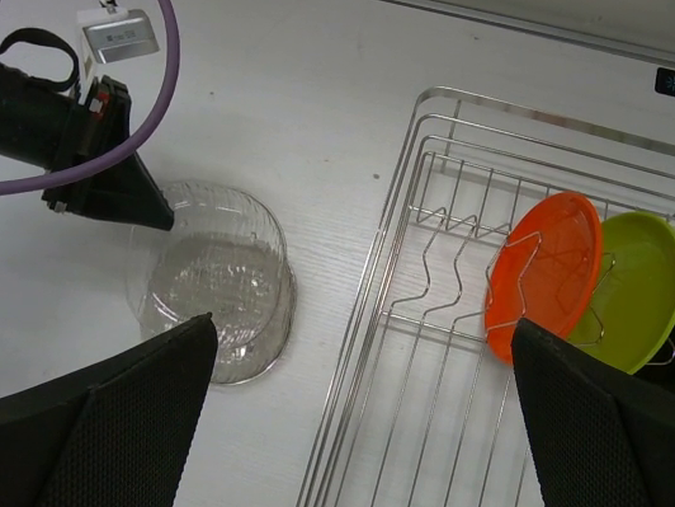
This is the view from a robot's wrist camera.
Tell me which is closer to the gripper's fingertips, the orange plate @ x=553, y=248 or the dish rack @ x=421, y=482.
The orange plate.
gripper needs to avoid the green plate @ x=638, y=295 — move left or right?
Left.
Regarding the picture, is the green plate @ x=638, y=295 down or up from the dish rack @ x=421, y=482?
Up.
